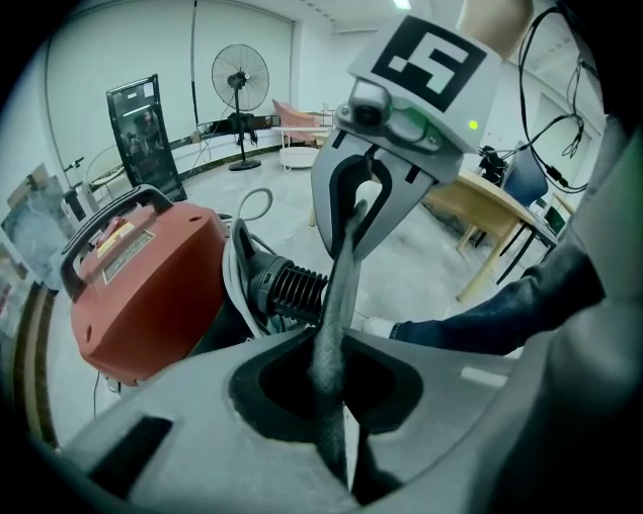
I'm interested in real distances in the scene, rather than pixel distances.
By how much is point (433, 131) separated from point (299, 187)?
1.287 m

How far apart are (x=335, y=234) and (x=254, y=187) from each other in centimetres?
135.7

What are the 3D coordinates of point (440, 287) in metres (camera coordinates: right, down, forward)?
(0.573, 0.152, 0.619)

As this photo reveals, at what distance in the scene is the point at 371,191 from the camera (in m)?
1.254

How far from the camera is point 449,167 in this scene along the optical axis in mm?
80

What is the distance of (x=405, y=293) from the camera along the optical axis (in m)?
0.597

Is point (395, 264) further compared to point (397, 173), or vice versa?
point (395, 264)

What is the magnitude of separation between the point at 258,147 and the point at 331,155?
281.5 cm

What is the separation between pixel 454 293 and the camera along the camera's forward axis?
595 mm

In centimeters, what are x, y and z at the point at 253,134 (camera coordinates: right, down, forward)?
(-104.3, -188.4, 182.6)

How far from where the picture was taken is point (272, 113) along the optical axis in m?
2.061

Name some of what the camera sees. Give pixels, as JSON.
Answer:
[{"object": "dust bag", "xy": [340, 291]}]

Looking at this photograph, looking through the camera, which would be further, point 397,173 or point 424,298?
point 424,298

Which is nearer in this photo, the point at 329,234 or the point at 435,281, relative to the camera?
the point at 329,234

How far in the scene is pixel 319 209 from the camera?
135 mm

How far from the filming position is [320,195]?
0.130 m

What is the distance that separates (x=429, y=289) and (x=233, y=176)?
6.439 ft

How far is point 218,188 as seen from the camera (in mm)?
1192
